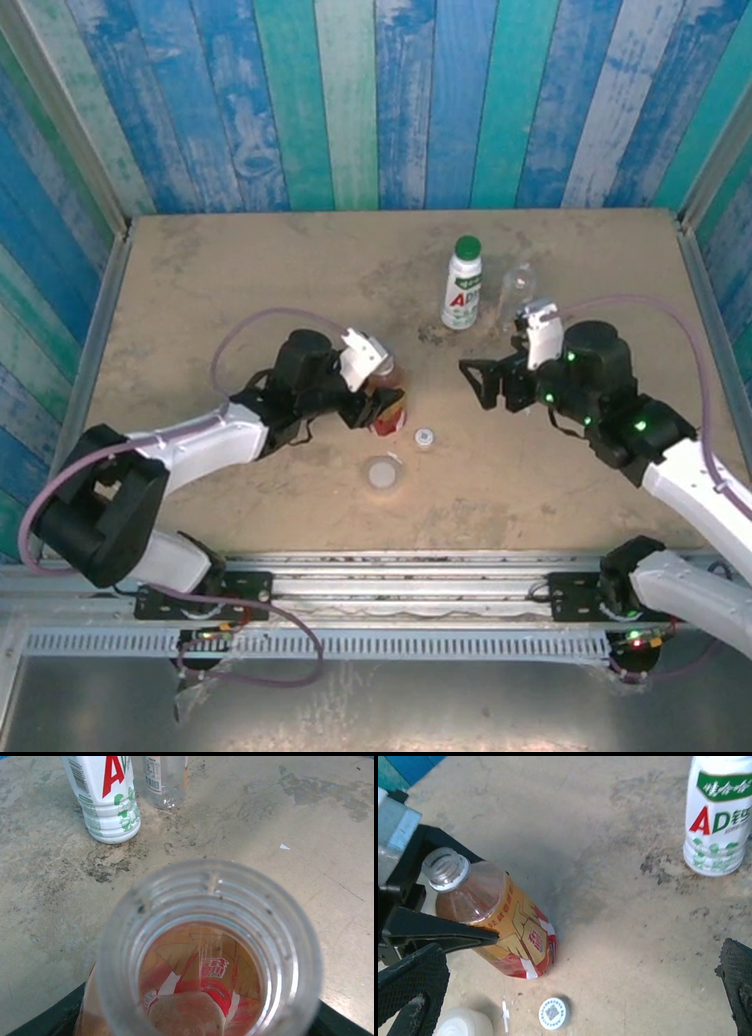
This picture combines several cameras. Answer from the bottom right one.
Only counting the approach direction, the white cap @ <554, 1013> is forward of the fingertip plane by 11.1 cm.
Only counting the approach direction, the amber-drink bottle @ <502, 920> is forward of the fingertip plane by 11.3 cm.
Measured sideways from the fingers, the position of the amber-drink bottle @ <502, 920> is 6.5 cm left.
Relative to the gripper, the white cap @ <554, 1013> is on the left.
